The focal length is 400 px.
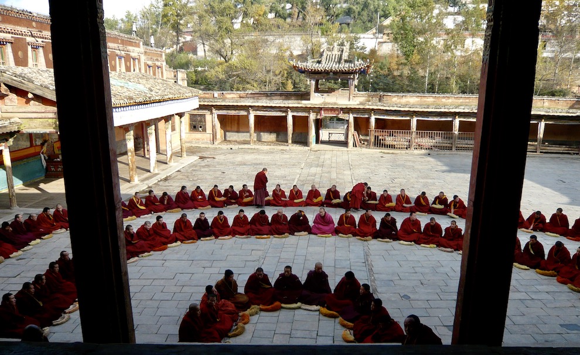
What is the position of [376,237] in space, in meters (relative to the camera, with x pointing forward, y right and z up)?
(11.02, 2.36, -1.65)

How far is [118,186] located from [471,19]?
39144 millimetres

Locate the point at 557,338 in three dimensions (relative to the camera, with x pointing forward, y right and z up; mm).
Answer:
(6555, 4345, -2608)

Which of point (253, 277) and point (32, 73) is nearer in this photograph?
point (253, 277)

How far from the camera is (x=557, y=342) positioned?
21.0ft

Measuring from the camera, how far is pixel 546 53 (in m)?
41.6

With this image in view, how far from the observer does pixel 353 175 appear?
1961 centimetres

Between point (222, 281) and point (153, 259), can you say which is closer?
point (222, 281)

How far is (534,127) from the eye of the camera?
27891 millimetres

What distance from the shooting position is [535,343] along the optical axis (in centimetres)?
626

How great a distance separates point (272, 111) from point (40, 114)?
15825 millimetres

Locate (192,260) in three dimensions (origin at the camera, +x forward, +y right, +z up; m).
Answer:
(9.66, -2.33, -1.99)

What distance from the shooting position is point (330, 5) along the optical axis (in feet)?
173

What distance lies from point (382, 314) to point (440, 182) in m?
13.1

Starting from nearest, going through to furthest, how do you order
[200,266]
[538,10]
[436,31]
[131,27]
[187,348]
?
[187,348] → [538,10] → [200,266] → [436,31] → [131,27]

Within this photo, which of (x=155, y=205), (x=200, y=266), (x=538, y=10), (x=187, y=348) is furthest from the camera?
(x=155, y=205)

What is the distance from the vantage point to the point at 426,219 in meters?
13.0

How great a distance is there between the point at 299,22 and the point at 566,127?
36.2 meters

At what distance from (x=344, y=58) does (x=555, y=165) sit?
1462 centimetres

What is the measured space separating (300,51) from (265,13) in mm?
5944

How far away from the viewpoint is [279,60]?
39.1m

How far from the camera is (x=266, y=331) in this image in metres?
6.75

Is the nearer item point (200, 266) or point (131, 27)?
point (200, 266)
